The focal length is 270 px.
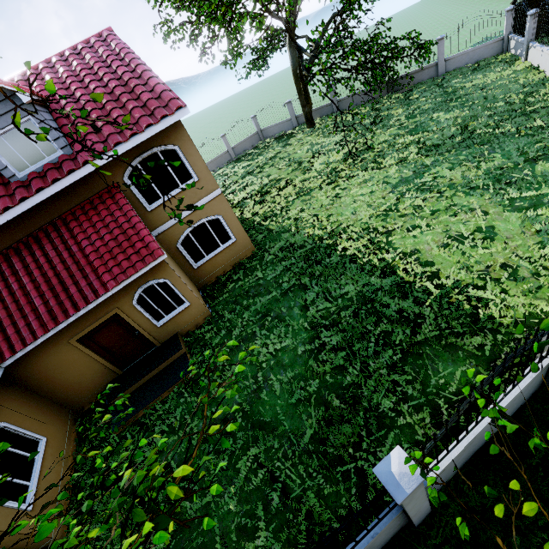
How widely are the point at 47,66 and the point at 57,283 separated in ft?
28.4

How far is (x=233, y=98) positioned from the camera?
70125 millimetres

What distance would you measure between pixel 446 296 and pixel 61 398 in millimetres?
12797

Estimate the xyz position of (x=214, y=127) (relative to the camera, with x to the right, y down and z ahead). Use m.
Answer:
(-10.66, -25.94, 48.41)

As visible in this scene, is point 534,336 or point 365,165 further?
point 365,165

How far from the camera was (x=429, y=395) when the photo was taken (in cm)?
621

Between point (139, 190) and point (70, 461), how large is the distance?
29.5ft

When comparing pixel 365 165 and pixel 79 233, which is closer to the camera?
pixel 79 233

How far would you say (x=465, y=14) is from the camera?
31953mm

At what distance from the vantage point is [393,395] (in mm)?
6520

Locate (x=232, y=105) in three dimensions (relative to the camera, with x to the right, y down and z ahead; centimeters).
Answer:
(-928, -3682, 5997)

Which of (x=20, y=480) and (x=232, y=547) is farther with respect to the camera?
(x=20, y=480)

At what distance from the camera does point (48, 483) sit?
7.49 meters

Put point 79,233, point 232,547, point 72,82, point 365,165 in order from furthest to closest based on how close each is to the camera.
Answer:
1. point 365,165
2. point 72,82
3. point 79,233
4. point 232,547

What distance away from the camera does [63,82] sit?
9.96 metres

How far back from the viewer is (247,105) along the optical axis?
50.5 metres

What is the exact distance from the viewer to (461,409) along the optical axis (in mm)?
3586

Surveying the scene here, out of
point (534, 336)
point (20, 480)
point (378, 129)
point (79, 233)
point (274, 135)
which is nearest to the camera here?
point (534, 336)

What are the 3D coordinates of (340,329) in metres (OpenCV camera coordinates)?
(1.89, 1.59, 7.91)

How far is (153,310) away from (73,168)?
4941mm

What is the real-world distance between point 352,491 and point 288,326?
4.40 meters

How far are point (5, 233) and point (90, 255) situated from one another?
2.67 m

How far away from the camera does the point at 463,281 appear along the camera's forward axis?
7.80 metres
